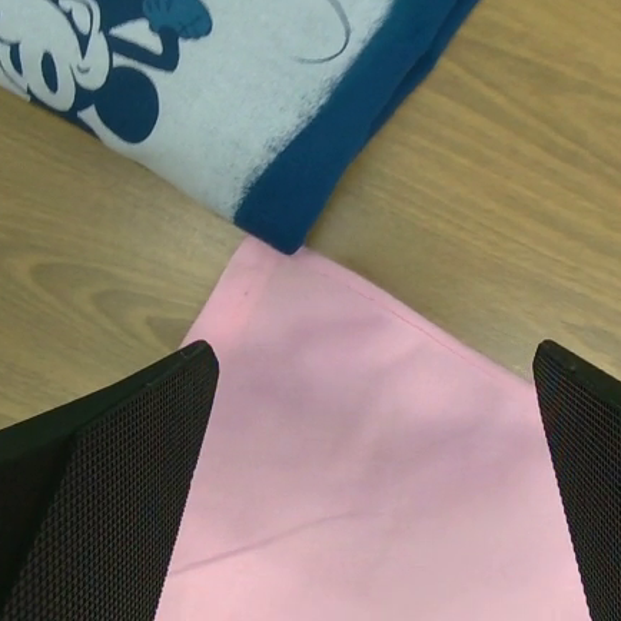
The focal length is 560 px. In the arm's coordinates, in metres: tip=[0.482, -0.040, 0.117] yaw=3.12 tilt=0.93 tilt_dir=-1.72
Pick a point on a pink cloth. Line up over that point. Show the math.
Pink cloth: pixel (374, 484)
Going straight down, the gripper lands at: (344, 338)
Gap right in the image ≈ 0.012 m
Gap up in the image ≈ -0.064 m
Image right, in the arm's axes = (cos(yaw), sin(yaw)) = (cos(3.12), sin(3.12)) = (-1.000, 0.022)
Image up, in the arm's axes = (-sin(yaw), cos(yaw)) = (-0.022, -1.000)
Move = gap right × image right + gap up × image up = 0.012 × (-1.000, 0.022) + (-0.064) × (-0.022, -1.000) = (-0.011, 0.064) m
Goal = tip + move = (0.482, -0.040) + (-0.011, 0.064) = (0.471, 0.024) m
Distance to move = √((-0.011)² + 0.064²) = 0.065 m
Already lined up (within 0.02 m)? 0.065 ≥ 0.02, so no
